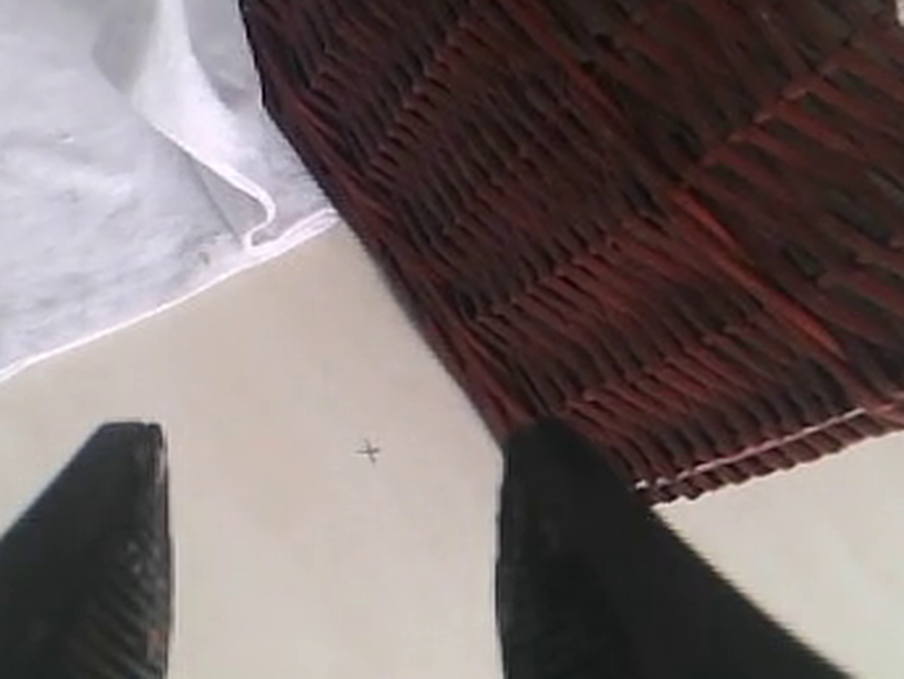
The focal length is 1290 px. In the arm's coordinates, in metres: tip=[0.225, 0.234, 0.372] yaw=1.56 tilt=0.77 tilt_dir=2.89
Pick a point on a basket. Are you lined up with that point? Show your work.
Basket: at (661, 174)
Spot straight below the gripper: (54, 641)
Gap right in the image ≈ 0.154 m
Gap up in the image ≈ 0.128 m
Image right, in the arm's axes = (cos(yaw), sin(yaw)) = (cos(1.56), sin(1.56)) = (0.011, 1.000)
Image up, in the arm's axes = (-sin(yaw), cos(yaw)) = (-1.000, 0.011)
Move = gap right × image right + gap up × image up = 0.154 × (0.011, 1.000) + 0.128 × (-1.000, 0.011) = (-0.126, 0.155) m
Goal = tip + move = (0.225, 0.234) + (-0.126, 0.155) = (0.099, 0.389) m
Distance to move = √((-0.126)² + 0.155²) = 0.200 m
Lined up (within 0.02 m)? 0.200 ≥ 0.02, so no
